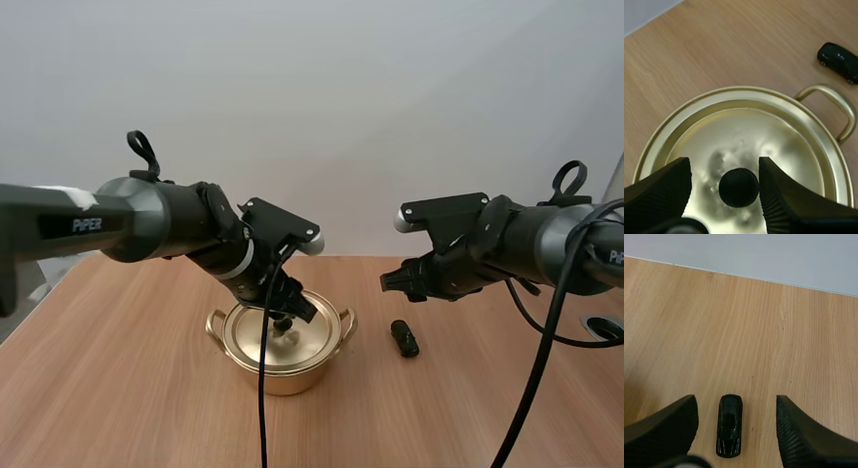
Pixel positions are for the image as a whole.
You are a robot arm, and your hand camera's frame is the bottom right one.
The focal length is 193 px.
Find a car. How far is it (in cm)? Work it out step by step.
Location: (729, 424)
Endpoints: (727, 458), (731, 394)
Span in pixels = √((731 − 727)² + (458 − 394)²) = 64 px
Physical span ≈ 6.8 cm
Depth = focal length × physical span / span in pixels = 193 × 6.8 / 64 = 20.5 cm
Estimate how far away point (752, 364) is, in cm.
27.0
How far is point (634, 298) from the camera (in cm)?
30.7
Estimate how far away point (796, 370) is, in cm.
27.0
